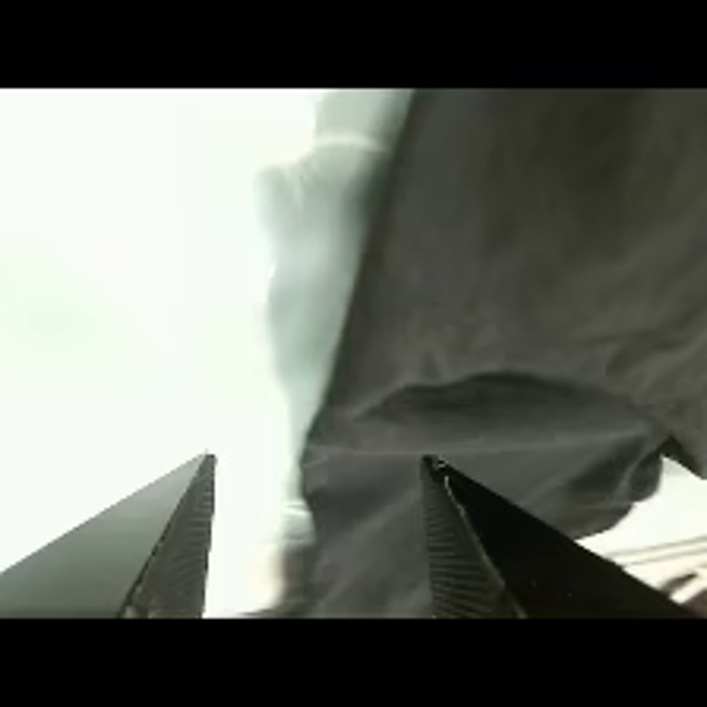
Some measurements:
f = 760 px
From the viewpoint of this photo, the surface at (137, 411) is 7 inches away.
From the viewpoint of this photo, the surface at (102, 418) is 7 inches away.
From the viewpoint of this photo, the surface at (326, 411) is 9 inches away.
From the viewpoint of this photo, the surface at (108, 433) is 7 inches away.
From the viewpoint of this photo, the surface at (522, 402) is 10 inches away.
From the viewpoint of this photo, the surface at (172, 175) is 6 inches away.
